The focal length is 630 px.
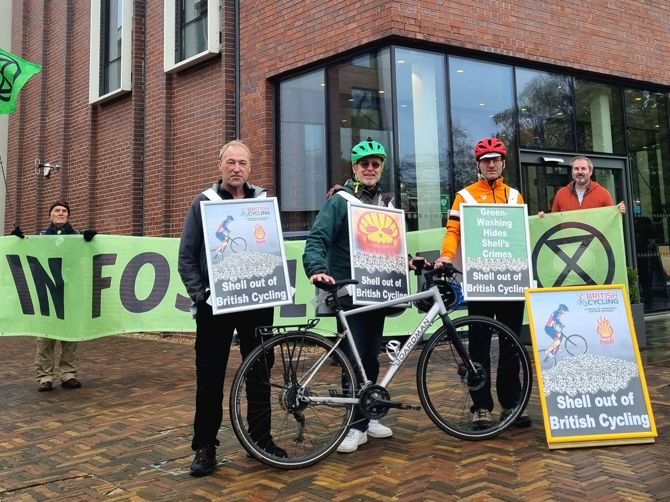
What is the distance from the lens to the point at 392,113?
8585 mm

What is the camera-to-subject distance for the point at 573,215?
6.75 meters

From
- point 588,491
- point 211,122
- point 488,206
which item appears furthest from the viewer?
point 211,122

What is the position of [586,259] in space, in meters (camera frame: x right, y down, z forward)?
(2.73, 0.09, 6.83)

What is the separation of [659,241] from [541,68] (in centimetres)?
424

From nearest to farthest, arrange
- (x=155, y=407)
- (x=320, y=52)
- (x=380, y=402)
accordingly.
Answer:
1. (x=380, y=402)
2. (x=155, y=407)
3. (x=320, y=52)

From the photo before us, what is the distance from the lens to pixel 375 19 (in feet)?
27.4

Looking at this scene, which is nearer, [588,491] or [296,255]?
[588,491]

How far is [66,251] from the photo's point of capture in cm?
695

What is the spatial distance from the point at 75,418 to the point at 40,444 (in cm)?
74

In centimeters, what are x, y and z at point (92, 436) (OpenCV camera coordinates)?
(-190, 146, 496)

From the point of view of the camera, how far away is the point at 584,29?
10.3 meters

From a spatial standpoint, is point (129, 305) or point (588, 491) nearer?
point (588, 491)

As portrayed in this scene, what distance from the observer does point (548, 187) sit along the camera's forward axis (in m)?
10.2

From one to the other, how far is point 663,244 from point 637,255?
900mm

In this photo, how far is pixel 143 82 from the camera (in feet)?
41.5

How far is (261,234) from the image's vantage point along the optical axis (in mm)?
4286

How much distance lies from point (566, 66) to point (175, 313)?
7276mm

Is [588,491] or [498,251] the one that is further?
[498,251]

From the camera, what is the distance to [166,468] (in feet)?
13.5

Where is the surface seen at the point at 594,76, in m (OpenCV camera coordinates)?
(4.46, -2.99, 10.81)

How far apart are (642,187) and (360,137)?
19.8ft

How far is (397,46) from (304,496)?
656 centimetres
